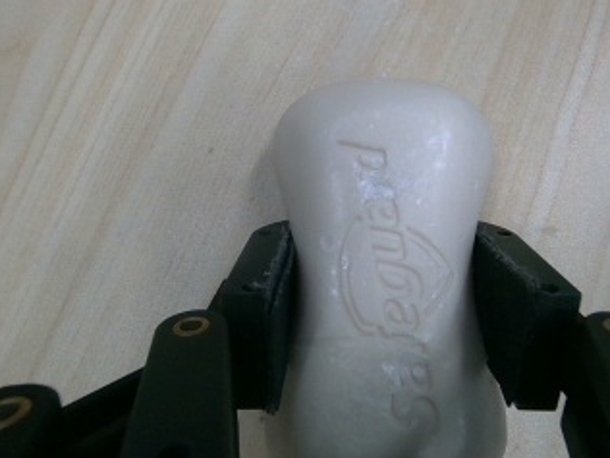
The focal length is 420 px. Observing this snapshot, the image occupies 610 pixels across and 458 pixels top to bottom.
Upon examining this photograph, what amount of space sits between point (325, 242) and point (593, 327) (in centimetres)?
4.6

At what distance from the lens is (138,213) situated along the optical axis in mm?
122

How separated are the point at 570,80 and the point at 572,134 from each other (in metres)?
0.02

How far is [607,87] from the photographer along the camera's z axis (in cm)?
11.4

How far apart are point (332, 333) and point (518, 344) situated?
32 mm

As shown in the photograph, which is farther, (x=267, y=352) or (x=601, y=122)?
(x=601, y=122)

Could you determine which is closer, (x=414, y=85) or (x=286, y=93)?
(x=414, y=85)

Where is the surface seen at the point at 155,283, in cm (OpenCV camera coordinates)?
(-4.0, 1.5, 11.8)

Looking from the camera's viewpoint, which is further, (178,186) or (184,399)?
(178,186)

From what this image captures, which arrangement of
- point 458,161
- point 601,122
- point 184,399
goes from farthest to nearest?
point 601,122
point 458,161
point 184,399

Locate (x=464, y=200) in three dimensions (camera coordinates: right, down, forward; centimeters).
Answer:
(3.1, -0.6, 7.9)

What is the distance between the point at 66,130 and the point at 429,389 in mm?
121

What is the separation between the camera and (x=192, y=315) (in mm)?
71

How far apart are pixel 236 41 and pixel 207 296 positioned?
0.07 m

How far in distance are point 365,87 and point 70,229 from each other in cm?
9.1

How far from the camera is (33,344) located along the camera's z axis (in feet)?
0.39

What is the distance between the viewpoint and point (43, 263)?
0.401ft

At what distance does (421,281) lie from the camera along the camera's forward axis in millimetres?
73

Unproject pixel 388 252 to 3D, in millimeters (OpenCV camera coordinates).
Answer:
(15, 4, 74)

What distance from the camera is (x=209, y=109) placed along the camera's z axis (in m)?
0.12

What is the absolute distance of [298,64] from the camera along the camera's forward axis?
0.12 m

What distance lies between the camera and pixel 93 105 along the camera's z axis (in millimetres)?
128

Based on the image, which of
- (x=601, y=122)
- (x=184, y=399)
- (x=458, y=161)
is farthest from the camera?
(x=601, y=122)
